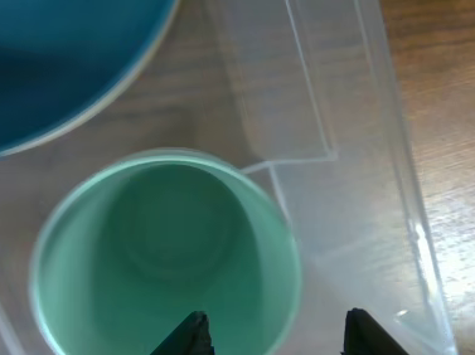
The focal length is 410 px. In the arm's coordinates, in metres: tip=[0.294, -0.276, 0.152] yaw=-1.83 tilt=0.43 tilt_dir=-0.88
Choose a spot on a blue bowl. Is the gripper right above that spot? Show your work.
Blue bowl: pixel (17, 39)
Going straight down, the gripper lands at: (218, 223)
Error right in the image: about -0.092 m
Error up in the image: about 0.090 m
Image right, in the arm's axes = (cos(yaw), sin(yaw)) = (cos(-1.83), sin(-1.83)) = (-0.256, -0.967)
Image up, in the arm's axes = (-sin(yaw), cos(yaw)) = (0.967, -0.256)
Move = error right * image right + error up * image up = -0.092 * (-0.256, -0.967) + 0.090 * (0.967, -0.256) = (0.111, 0.066) m
Target = tip + move = (0.294, -0.276) + (0.111, 0.066) = (0.405, -0.210) m
Length of the move = sqrt(0.111^2 + 0.066^2) = 0.129 m
Lined up (within 0.02 m)? 0.129 >= 0.02, so no
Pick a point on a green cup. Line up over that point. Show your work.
Green cup: pixel (168, 242)
Going straight down, the gripper lands at: (218, 223)
Error right in the image: about -0.027 m
Error up in the image: about -0.009 m
Image right, in the arm's axes = (cos(yaw), sin(yaw)) = (cos(-1.83), sin(-1.83)) = (-0.256, -0.967)
Image up, in the arm's axes = (-sin(yaw), cos(yaw)) = (0.967, -0.256)
Move = error right * image right + error up * image up = -0.027 * (-0.256, -0.967) + (-0.009) * (0.967, -0.256) = (-0.002, 0.028) m
Target = tip + move = (0.294, -0.276) + (-0.002, 0.028) = (0.292, -0.248) m
Length of the move = sqrt((-0.002)^2 + 0.028^2) = 0.028 m
Lined up to begin with (within 0.02 m)? 0.028 >= 0.02, so no
